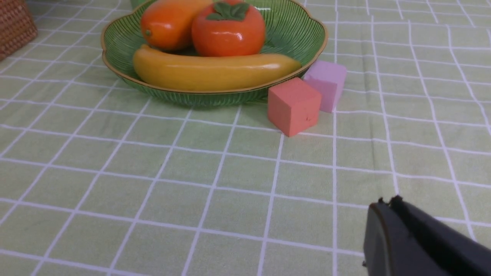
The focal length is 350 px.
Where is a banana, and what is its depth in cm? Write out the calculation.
Pixel: (174, 72)
Edges: (215, 92), (217, 57)
Apparent span = sqrt((217 - 215)^2 + (92 - 57)^2) = 35 px
Real span ≈ 3.4 cm
Depth = focal length * real span / apparent span = 350 * 3.4 / 35 = 34.0 cm
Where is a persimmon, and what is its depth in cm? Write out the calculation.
Pixel: (229, 24)
Edges: (191, 28), (265, 28)
Apparent span = 265 - 191 = 74 px
Real span ≈ 7.4 cm
Depth = focal length * real span / apparent span = 350 * 7.4 / 74 = 35.0 cm
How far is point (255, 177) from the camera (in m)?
0.288
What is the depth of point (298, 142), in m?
0.318
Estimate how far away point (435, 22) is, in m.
0.495
